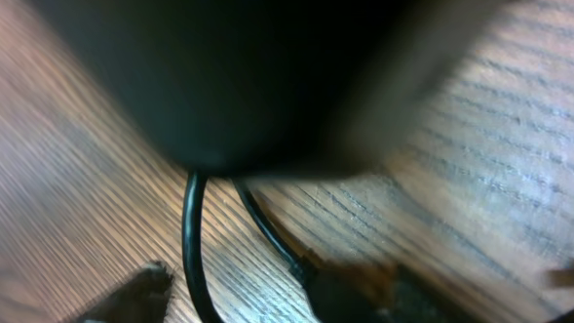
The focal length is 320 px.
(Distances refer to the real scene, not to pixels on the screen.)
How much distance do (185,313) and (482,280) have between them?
0.114 m

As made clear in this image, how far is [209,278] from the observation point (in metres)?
0.131

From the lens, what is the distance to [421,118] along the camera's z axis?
106 mm

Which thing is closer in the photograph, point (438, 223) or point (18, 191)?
point (438, 223)

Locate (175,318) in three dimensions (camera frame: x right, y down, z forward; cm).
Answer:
(-4.8, 6.8, 13.7)

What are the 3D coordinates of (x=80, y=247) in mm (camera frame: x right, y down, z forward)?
(-104, 43, 158)

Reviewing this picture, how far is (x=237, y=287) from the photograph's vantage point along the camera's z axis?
12.6cm

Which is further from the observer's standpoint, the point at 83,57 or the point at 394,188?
the point at 83,57

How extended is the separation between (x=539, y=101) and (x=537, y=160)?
1.8cm

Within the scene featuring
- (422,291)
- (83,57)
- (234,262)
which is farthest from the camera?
(83,57)

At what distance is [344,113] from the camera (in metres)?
0.115

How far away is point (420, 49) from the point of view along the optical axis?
10.7 centimetres

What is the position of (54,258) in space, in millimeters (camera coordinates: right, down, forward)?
(-122, 51, 164)

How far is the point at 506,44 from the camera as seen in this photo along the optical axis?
0.098 m

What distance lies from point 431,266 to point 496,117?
2.03 inches

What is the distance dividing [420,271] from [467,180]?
0.033 m

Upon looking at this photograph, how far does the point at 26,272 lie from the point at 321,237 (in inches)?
6.60

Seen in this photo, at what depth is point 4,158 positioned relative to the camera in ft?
0.596

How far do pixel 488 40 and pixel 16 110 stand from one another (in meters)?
0.235

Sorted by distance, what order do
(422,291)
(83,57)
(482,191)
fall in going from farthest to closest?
(83,57) → (482,191) → (422,291)

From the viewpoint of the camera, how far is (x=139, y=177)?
5.76 inches

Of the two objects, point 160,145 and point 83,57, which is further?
point 83,57

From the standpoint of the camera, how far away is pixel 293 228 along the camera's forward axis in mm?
119
